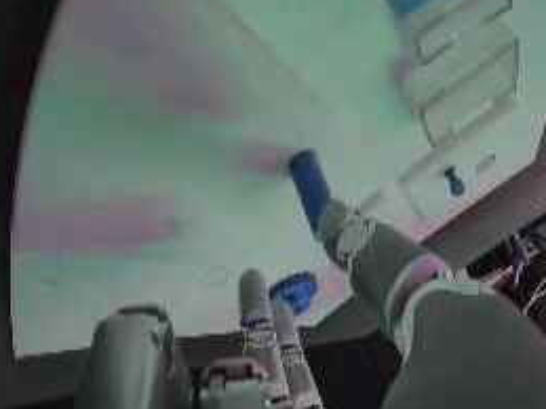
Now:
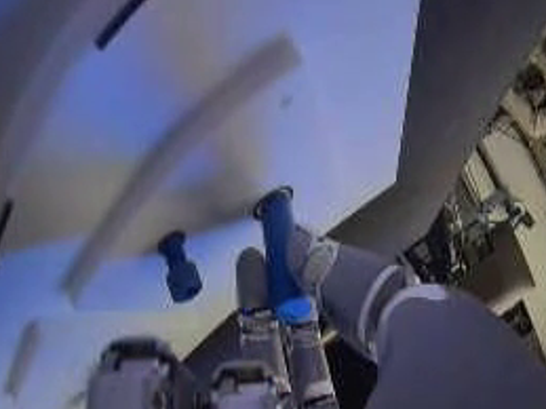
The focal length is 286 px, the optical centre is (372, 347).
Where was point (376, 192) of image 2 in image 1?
[517, 169]
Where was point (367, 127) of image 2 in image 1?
[527, 129]
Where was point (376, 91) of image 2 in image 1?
[533, 113]
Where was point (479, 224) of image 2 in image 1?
out of view
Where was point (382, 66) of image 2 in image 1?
[538, 102]
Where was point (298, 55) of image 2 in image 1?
[511, 102]
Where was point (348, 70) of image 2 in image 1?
[525, 105]
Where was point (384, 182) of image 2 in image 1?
[526, 160]
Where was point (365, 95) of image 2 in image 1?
[529, 115]
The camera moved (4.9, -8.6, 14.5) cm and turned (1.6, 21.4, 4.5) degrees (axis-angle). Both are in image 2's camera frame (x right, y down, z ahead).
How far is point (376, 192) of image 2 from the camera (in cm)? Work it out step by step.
In image 1: (517, 169)
Lens distortion: too large to triangulate
Depth ≈ 22.2 cm
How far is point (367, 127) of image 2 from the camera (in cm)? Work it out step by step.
In image 1: (527, 129)
Lens distortion: too large to triangulate
Depth ≈ 13.4 cm
